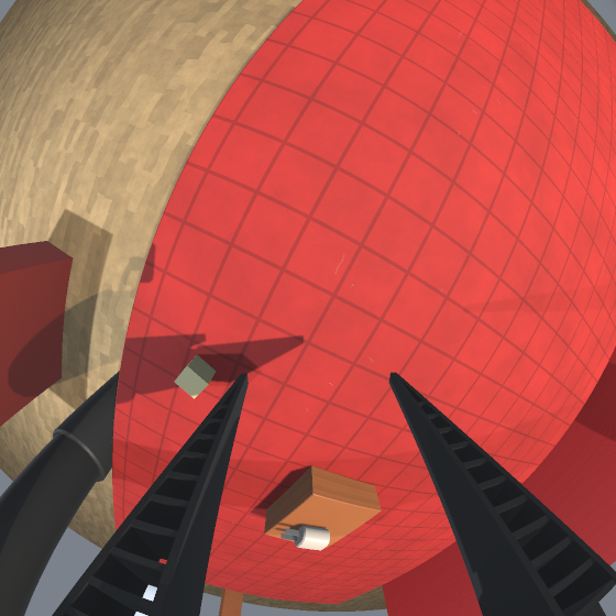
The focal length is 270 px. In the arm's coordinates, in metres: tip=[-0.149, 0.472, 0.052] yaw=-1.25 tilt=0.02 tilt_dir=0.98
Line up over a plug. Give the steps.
Plug: pixel (308, 537)
Where the gripper would land: (313, 324)
Gap right in the image ≈ -0.002 m
Gap up in the image ≈ -0.200 m
Image right, in the arm's axes = (cos(yaw), sin(yaw)) = (cos(-1.25), sin(-1.25)) = (0.315, -0.949)
Image up, in the arm's axes = (-sin(yaw), cos(yaw)) = (0.949, 0.315)
Move = gap right * image right + gap up * image up = -0.002 * (0.315, -0.949) + (-0.200) * (0.949, 0.315) = (-0.190, -0.061) m
New position = tip + move = (-0.149, 0.472) + (-0.190, -0.061) = (-0.339, 0.411) m
Distance to move = sqrt((-0.190)^2 + (-0.061)^2) = 0.200 m
Lined up to begin with (within 0.02 m)? 0.200 >= 0.02, so no
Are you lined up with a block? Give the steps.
Block: pixel (195, 376)
Where the gripper would land: (313, 324)
Gap right in the image ≈ -0.085 m
Gap up in the image ≈ -0.035 m
Image right, in the arm's axes = (cos(yaw), sin(yaw)) = (cos(-1.25), sin(-1.25)) = (0.315, -0.949)
Image up, in the arm's axes = (-sin(yaw), cos(yaw)) = (0.949, 0.315)
Move = gap right * image right + gap up * image up = -0.085 * (0.315, -0.949) + (-0.035) * (0.949, 0.315) = (-0.060, 0.070) m
New position = tip + move = (-0.149, 0.472) + (-0.060, 0.070) = (-0.209, 0.542) m
Distance to move = sqrt((-0.060)^2 + 0.070^2) = 0.092 m
Lined up (within 0.02 m)? 0.092 >= 0.02, so no
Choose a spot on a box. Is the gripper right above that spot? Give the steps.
Box: pixel (322, 505)
Where the gripper would land: (313, 324)
Gap right in the image ≈ 0.011 m
Gap up in the image ≈ -0.165 m
Image right, in the arm's axes = (cos(yaw), sin(yaw)) = (cos(-1.25), sin(-1.25)) = (0.315, -0.949)
Image up, in the arm's axes = (-sin(yaw), cos(yaw)) = (0.949, 0.315)
Move = gap right * image right + gap up * image up = 0.011 * (0.315, -0.949) + (-0.165) * (0.949, 0.315) = (-0.153, -0.062) m
New position = tip + move = (-0.149, 0.472) + (-0.153, -0.062) = (-0.302, 0.410) m
Distance to move = sqrt((-0.153)^2 + (-0.062)^2) = 0.165 m
Lined up (within 0.02 m)? 0.165 >= 0.02, so no
